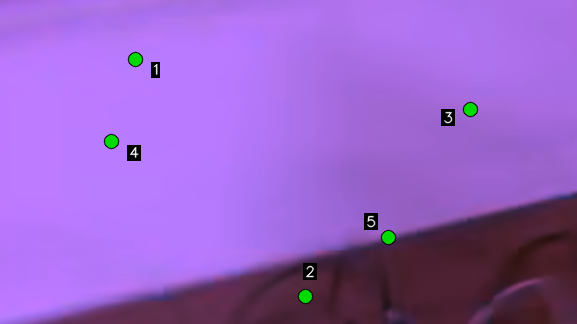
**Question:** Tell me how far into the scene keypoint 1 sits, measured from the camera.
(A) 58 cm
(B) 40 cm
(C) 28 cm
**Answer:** B

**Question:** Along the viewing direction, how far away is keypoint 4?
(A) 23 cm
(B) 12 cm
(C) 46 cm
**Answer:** C

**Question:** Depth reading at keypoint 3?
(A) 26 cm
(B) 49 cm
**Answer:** B

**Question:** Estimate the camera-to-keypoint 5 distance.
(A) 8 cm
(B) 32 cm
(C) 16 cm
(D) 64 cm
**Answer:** D

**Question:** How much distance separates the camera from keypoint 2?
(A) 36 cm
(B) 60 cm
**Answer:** B

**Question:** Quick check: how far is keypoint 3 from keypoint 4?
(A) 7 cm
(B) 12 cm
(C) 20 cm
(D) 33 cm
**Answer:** D

